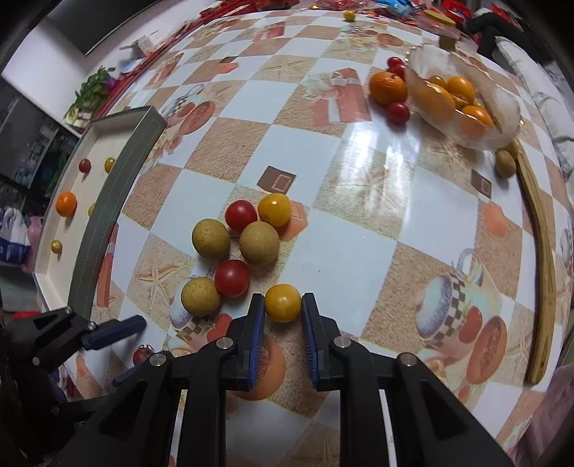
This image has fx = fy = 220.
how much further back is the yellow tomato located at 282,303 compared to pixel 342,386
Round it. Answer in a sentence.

The distance from the camera to the yellow tomato located at 282,303 exceeds that to pixel 342,386 by 2 inches.

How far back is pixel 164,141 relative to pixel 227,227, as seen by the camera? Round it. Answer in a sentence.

Seen from the camera, pixel 164,141 lies further off than pixel 227,227 by about 2 inches.

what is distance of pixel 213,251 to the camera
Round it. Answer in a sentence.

From the lens, pixel 213,251 is about 5 inches away.

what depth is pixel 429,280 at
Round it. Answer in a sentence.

Pixel 429,280 appears at a camera distance of 5 inches.

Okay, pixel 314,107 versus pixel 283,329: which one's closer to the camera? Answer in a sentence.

Between pixel 283,329 and pixel 314,107, the nearer to the camera turns out to be pixel 283,329.

